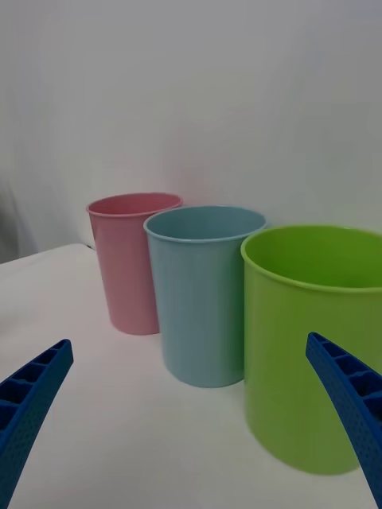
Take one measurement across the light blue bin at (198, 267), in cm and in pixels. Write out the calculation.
Physical span ≈ 26.6 cm
Opposite edges: (204, 206), (204, 386)
Span in pixels = 386 − 206 = 180 px
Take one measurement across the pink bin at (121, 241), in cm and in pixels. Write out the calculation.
Physical span ≈ 25.4 cm
Opposite edges: (113, 324), (136, 193)
Span in pixels = √((136 − 113)² + (324 − 193)²) = 133 px
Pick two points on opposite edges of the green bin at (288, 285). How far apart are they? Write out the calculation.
Physical span ≈ 26.8 cm
Opposite edges: (311, 225), (311, 472)
Span in pixels = 472 − 225 = 247 px
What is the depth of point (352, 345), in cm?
25.4
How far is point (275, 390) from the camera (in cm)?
30.7
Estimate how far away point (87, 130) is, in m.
0.77
